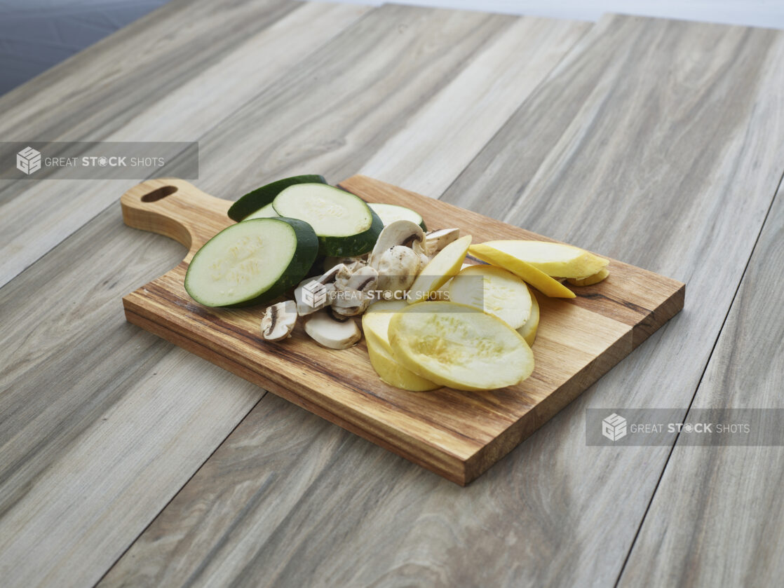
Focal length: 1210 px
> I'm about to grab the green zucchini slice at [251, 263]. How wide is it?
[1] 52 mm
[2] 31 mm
[1]
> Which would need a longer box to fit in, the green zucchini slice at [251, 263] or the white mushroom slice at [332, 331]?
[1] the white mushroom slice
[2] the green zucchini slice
[2]
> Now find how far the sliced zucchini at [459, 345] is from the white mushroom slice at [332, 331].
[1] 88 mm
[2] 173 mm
[1]
